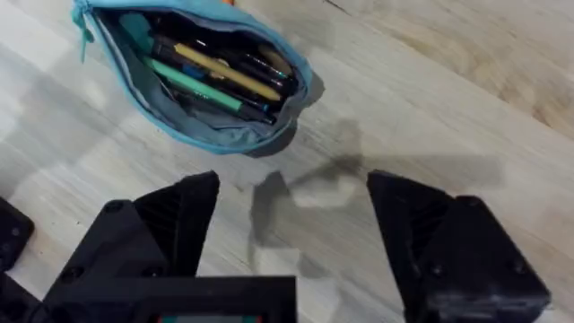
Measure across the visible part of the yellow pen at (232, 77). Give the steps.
Real span ≈ 11.2 cm
Opposite edges: (174, 47), (275, 100)
Apparent span = √((275 - 174)² + (100 - 47)²) = 114 px
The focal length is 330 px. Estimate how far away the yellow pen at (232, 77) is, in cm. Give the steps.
Depth = focal length · real span / apparent span = 330 · 11.2 / 114 = 32.4 cm
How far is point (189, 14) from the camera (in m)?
0.26
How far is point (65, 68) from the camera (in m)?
0.37
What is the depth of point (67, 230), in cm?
37.1
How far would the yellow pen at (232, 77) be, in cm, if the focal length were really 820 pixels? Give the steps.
Depth = focal length · real span / apparent span = 820 · 11.2 / 114 = 80.6 cm
